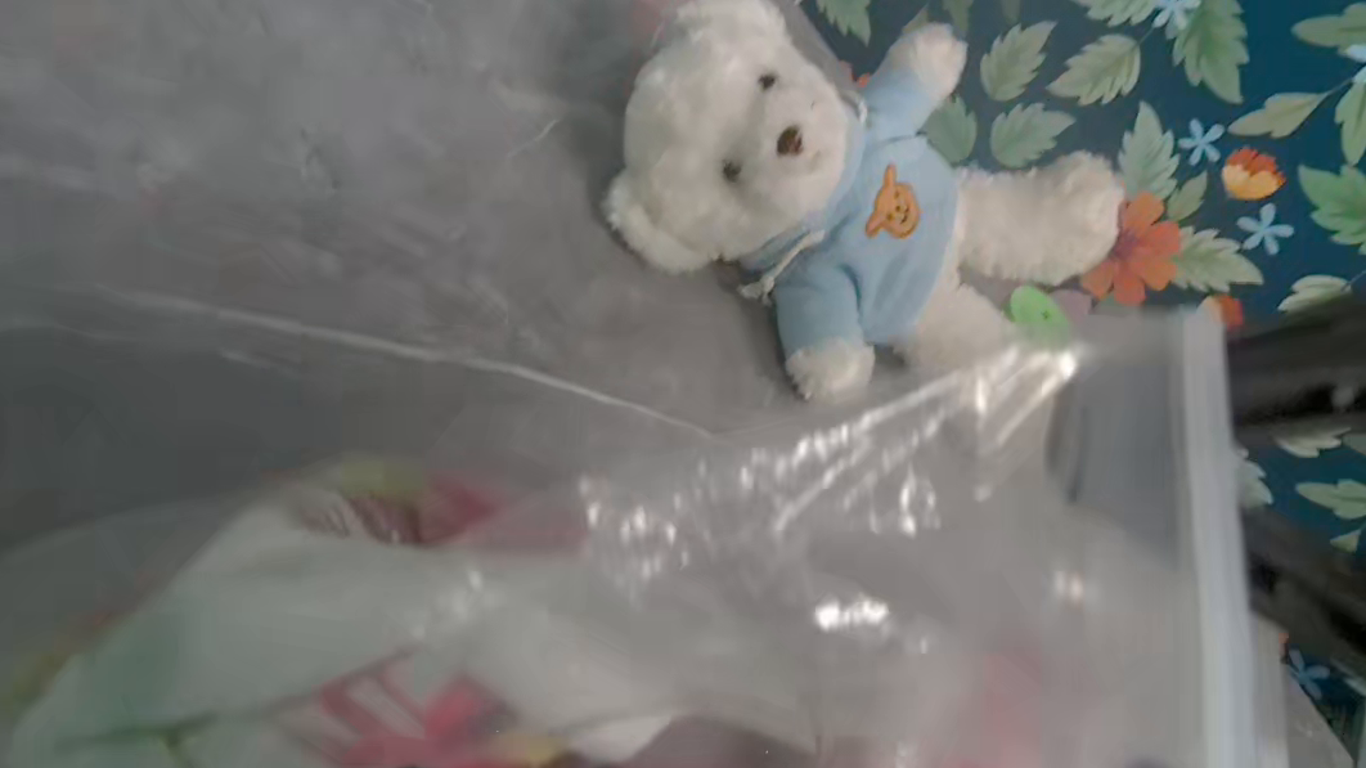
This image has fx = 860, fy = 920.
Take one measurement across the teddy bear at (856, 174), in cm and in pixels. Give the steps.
True span ≈ 18.8 cm
Edges: (752, 295), (965, 48)
Span in pixels = sqrt((965 - 752)^2 + (295 - 48)^2) = 326 px
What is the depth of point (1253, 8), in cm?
59.2
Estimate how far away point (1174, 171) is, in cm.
64.9
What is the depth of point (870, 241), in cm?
47.1
